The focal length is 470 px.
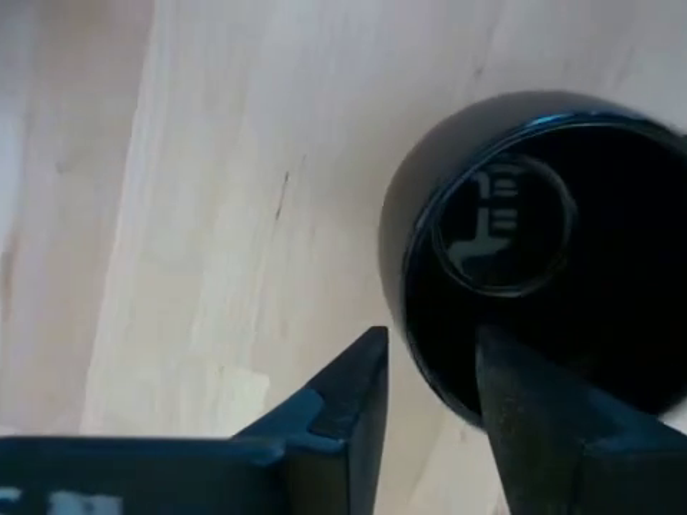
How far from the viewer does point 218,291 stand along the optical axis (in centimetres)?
23.2

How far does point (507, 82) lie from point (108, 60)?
17.3 cm

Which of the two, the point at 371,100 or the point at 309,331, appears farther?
the point at 309,331

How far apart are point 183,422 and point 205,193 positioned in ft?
0.407

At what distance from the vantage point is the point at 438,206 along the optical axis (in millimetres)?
106

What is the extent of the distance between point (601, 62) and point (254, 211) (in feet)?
0.542

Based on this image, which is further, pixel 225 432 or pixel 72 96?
pixel 225 432

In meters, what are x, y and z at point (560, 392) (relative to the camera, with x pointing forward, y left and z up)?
(0.069, -0.034, -0.021)

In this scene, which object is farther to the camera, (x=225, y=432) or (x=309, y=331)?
(x=225, y=432)

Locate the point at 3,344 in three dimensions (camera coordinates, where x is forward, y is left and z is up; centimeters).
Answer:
(25.4, 17.4, -4.5)

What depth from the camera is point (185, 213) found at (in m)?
0.224

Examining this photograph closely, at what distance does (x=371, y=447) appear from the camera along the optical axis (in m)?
0.077

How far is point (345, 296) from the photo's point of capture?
0.225 metres

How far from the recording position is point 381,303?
0.224m

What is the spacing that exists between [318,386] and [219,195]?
6.43 inches

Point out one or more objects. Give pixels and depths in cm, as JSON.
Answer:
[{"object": "black mug", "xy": [571, 258], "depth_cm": 16.3}]

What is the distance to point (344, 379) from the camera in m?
0.076

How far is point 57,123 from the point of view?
22.1 cm
